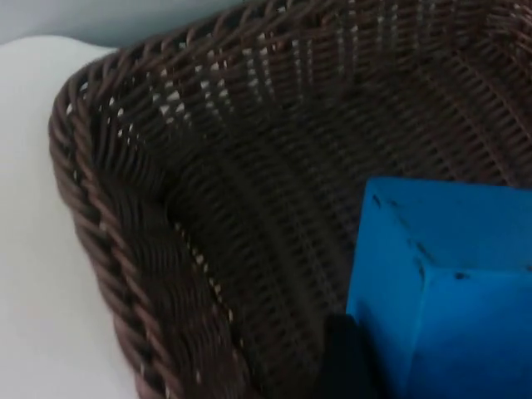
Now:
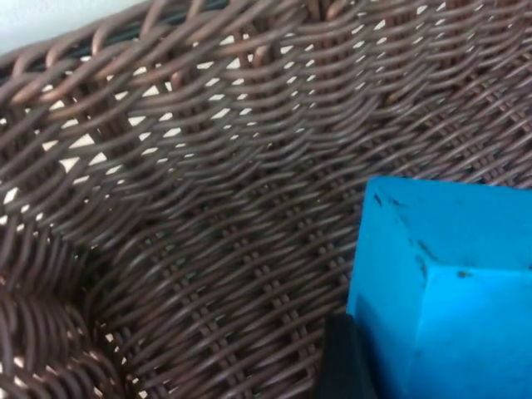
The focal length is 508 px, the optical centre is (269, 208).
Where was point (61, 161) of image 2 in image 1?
[160, 107]
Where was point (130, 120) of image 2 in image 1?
[201, 83]
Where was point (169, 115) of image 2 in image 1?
[223, 82]
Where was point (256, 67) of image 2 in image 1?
[277, 54]
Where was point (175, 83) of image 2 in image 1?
[229, 63]
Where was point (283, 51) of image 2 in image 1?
[293, 43]
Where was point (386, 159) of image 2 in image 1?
[357, 119]
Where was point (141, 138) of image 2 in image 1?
[206, 96]
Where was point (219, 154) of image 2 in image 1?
[250, 110]
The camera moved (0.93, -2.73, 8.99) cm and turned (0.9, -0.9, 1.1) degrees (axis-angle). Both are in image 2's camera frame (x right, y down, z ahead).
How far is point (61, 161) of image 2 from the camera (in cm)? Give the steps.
Same point in image 1: (160, 107)
Lens distortion: small
With the camera's turn undone = (160, 107) rotated by (-0.9, 0.9, -1.1) degrees = (167, 118)
Parallax in x = 167 - 61 = 106 px
Pixels from centre = 167 - 269 = -102 px
Depth = (focal length * move right - pixels from centre * move ahead) / parallax = (508 * 0.93 - (-102) * 8.99) / 106 = (472.44 - (-916.98)) / 106 = 1389.42 / 106 = 13.1 cm
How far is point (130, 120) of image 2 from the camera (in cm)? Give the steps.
Same point in image 1: (201, 83)
Lens distortion: small
With the camera's turn undone = (201, 83) rotated by (-0.9, 0.9, -1.1) degrees = (207, 93)
Parallax in x = 207 - 130 = 77 px
Pixels from centre = 207 - 269 = -62 px
Depth = (focal length * move right - pixels from centre * move ahead) / parallax = (508 * 0.93 - (-62) * 8.99) / 77 = (472.44 - (-557.38)) / 77 = 1029.82 / 77 = 13.4 cm
